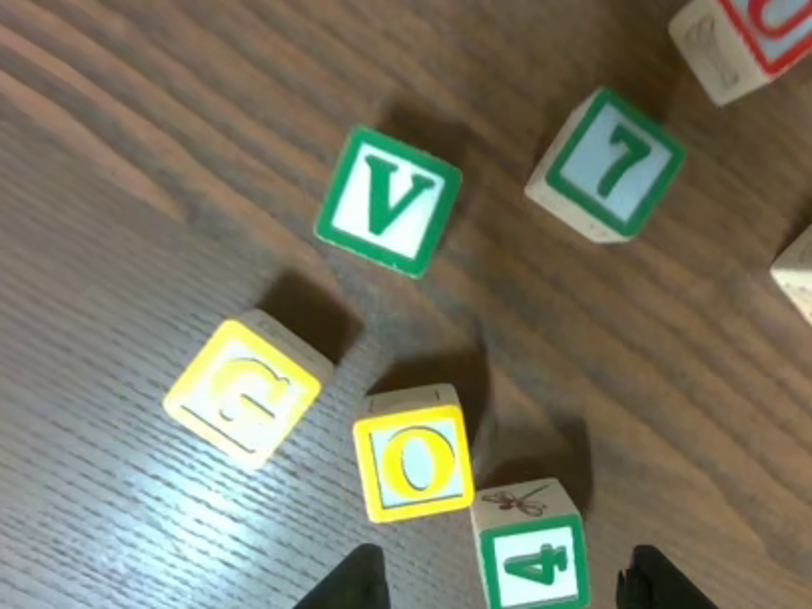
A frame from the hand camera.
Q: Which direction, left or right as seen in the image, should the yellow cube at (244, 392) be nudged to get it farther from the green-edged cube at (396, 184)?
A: left
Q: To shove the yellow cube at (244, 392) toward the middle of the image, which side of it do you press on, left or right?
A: left
